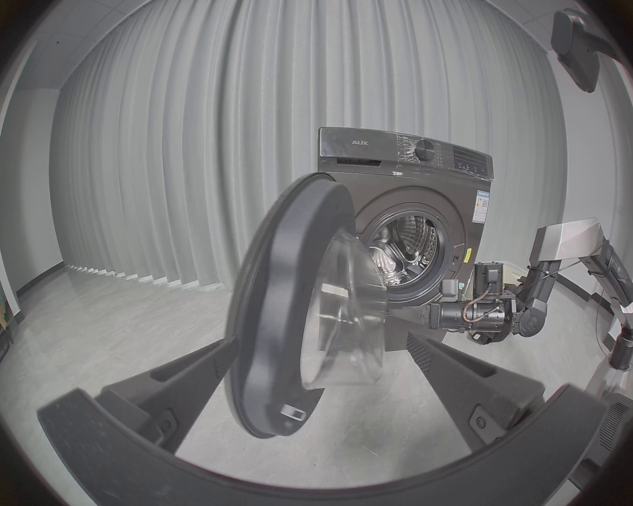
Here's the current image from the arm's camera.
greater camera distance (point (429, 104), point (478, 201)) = point (429, 104)
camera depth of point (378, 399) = 516 mm
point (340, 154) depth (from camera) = 426 mm
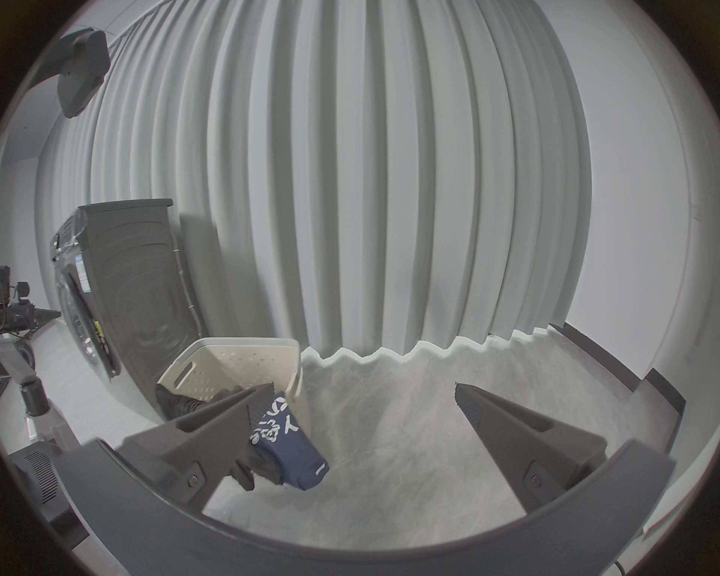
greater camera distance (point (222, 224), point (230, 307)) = point (230, 307)
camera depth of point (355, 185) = 704 mm
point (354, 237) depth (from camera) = 774 mm
